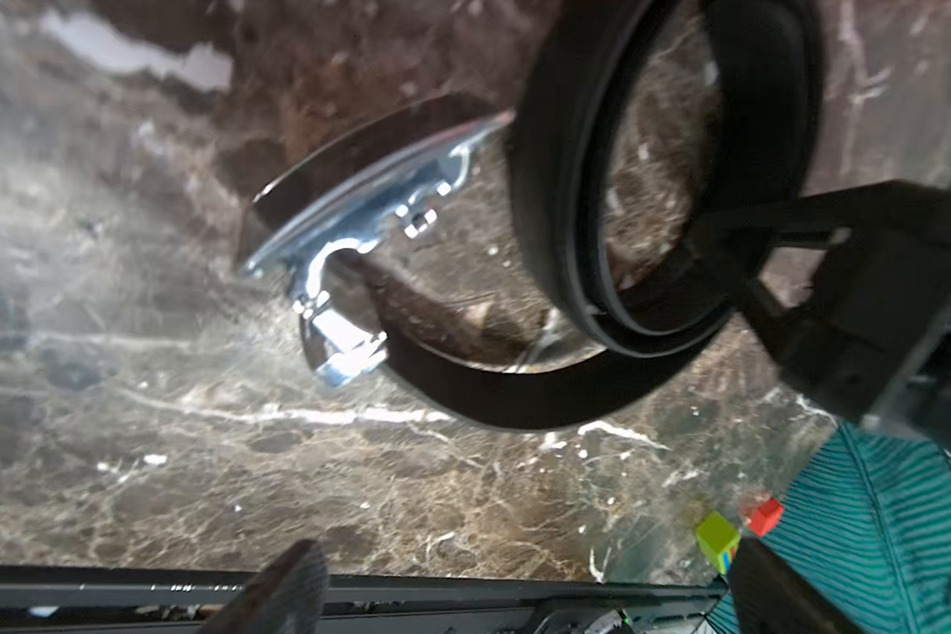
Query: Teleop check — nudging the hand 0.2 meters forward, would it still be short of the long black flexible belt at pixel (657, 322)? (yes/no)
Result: no
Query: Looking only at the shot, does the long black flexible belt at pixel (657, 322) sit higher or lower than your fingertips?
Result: higher
